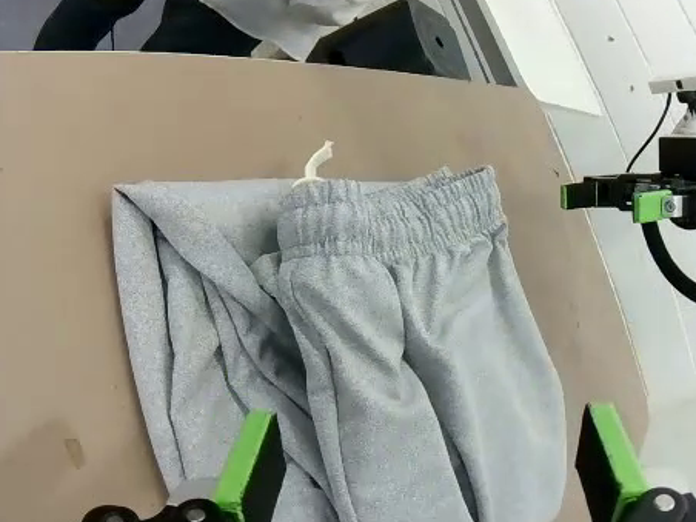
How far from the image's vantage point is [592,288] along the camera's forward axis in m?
0.710

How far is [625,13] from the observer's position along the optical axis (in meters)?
1.454

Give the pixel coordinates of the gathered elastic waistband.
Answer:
[401, 211]

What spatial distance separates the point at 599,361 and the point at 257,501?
64.4 cm

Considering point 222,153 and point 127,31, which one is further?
point 127,31

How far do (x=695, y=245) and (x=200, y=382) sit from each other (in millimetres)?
1728

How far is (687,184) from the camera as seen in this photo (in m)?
0.392

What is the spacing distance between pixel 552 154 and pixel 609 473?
29.02 inches

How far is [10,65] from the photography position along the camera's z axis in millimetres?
223

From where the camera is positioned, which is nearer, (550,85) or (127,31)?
(550,85)

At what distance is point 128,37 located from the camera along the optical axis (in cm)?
124.9

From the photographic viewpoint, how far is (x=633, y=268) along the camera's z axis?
5.389ft

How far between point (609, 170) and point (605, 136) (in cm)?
10.9

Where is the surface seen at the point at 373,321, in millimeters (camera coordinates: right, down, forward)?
(12, 30, 274)

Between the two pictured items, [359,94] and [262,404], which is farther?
[359,94]

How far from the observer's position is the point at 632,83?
1.508m

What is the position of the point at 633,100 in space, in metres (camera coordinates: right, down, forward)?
(0.884, -0.490, 1.519)

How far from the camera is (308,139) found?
0.372 metres
